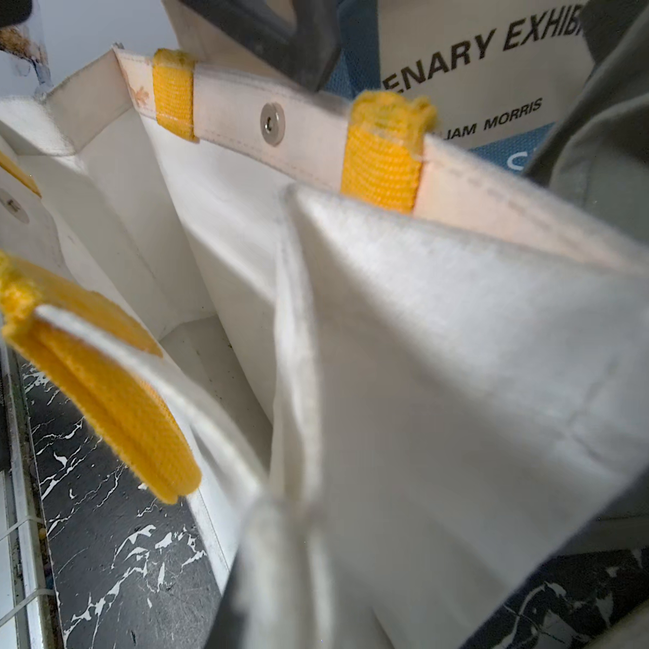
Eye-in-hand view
Q1. To point the jaws dead-on at the metal snap at column 272, row 116, how much should they move horizontally and vertically in the gripper's own frame, in cm? Just the number. Count right and down as positive.
A1. -0.2, -9.4

Q2. Please estimate how far the metal snap at column 272, row 116 lies ahead of the gripper tips along its pointing axis. Use cm. Just the number.
A2. 9.5

